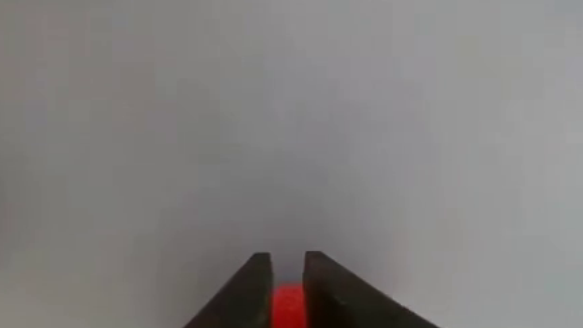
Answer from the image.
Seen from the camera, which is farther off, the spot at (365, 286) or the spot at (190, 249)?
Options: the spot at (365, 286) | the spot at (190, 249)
the spot at (190, 249)
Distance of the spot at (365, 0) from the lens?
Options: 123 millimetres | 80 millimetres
123 millimetres
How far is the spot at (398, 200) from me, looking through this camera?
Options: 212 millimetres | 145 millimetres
145 millimetres
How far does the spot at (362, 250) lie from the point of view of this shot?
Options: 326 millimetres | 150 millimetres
150 millimetres
